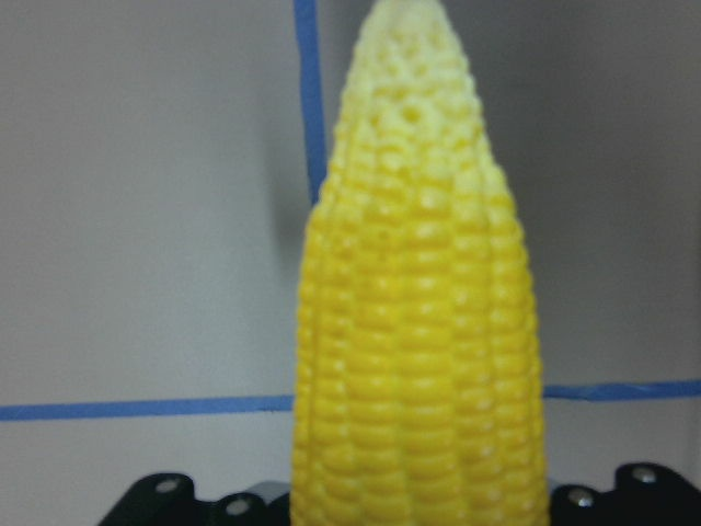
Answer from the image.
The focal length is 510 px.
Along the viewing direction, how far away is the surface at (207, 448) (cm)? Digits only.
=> 29
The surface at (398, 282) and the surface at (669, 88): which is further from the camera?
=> surface at (669, 88)
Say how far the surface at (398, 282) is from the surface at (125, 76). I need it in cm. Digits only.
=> 21
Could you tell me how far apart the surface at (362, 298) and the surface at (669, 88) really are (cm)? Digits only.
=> 22
